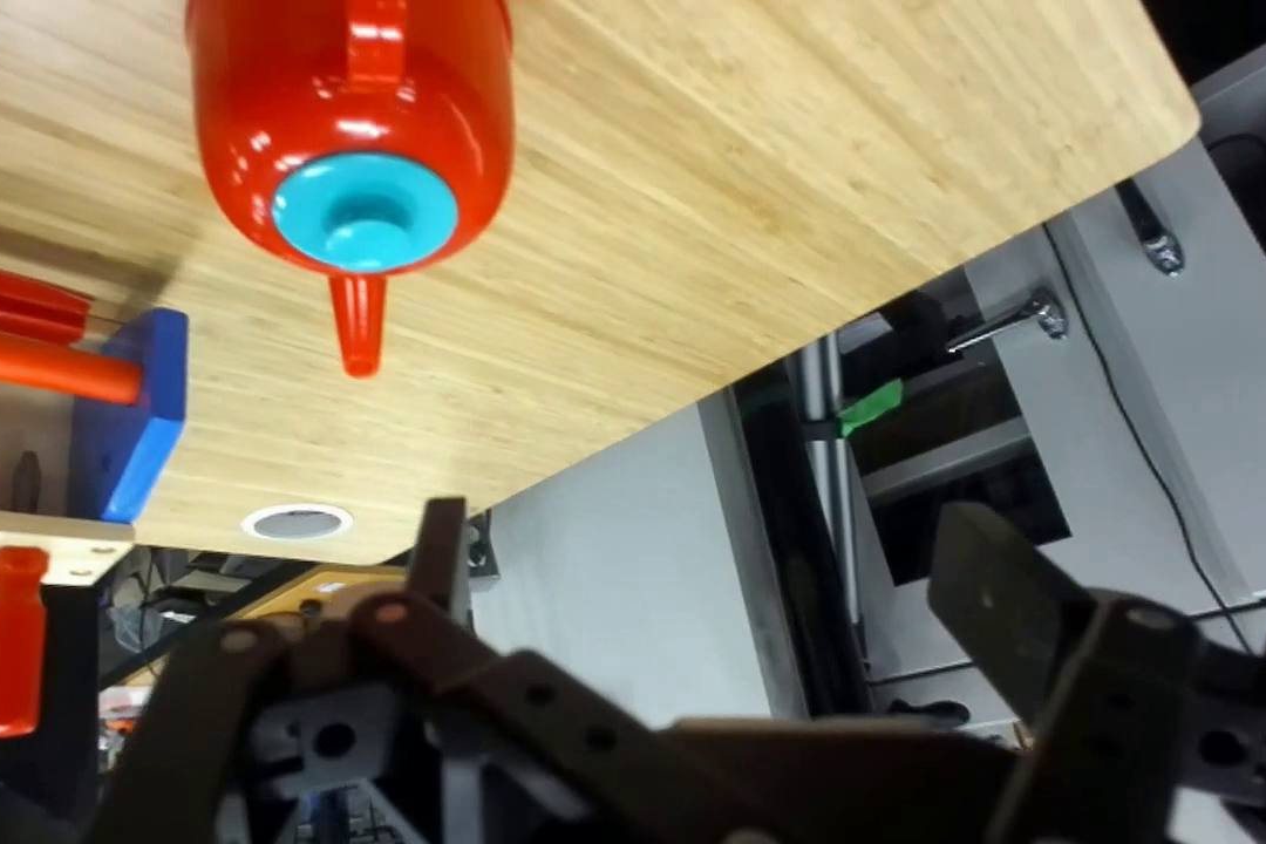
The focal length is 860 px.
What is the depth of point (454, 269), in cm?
44.9
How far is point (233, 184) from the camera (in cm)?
26.0
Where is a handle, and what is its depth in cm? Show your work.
Pixel: (11, 617)
Endpoints: (1, 736), (17, 546)
Size in the image = √((17 - 1)² + (736 - 546)²) = 191 px
True size ≈ 8.2 cm
Distance from the camera = focal length · true size / size in the image = 860 · 8.2 / 191 = 36.9 cm
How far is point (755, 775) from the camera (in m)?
0.088
